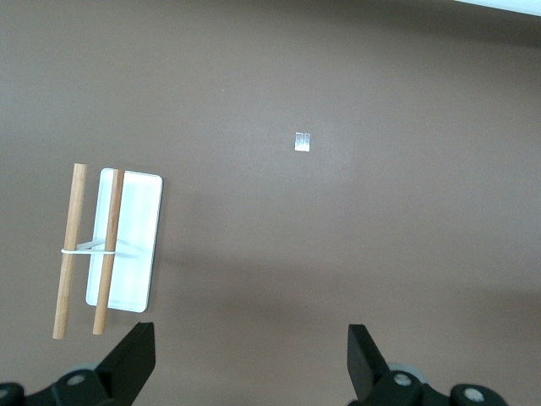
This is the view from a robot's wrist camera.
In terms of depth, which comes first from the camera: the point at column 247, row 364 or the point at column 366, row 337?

the point at column 366, row 337

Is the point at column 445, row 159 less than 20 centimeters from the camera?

no

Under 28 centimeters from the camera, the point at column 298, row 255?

no

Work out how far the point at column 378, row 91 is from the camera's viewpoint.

about 55.2 centimeters

